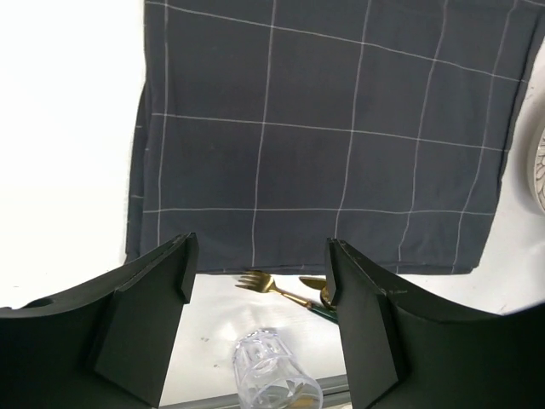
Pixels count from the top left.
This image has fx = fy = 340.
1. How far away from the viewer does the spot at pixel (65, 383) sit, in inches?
2.6 in.
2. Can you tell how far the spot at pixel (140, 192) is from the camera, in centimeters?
30.8 cm.
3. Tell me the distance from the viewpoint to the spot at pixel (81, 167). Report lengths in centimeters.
29.0 cm.
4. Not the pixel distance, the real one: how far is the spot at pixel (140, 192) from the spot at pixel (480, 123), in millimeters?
409 mm.
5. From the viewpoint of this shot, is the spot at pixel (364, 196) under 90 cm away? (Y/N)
Y.
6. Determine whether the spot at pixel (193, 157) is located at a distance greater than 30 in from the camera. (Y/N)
N.
